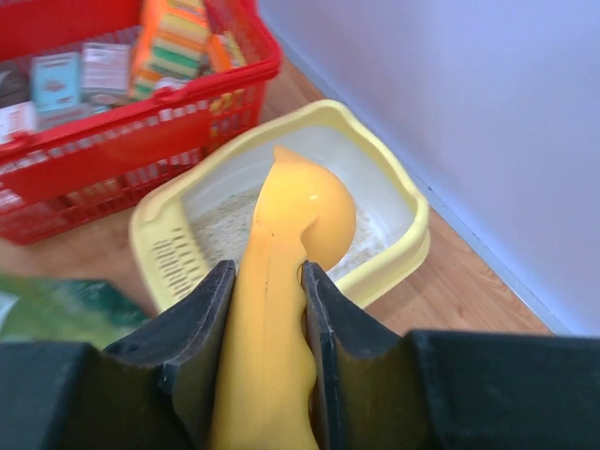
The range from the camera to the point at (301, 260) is 14.0 cm.
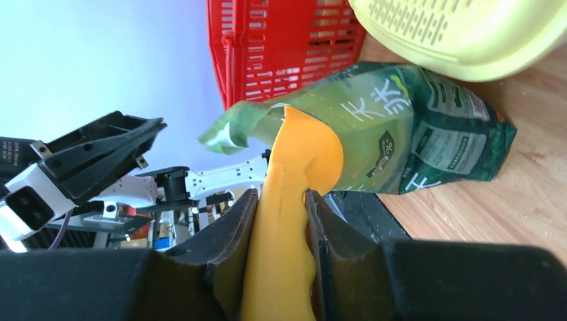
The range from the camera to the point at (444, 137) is 26.6 cm.
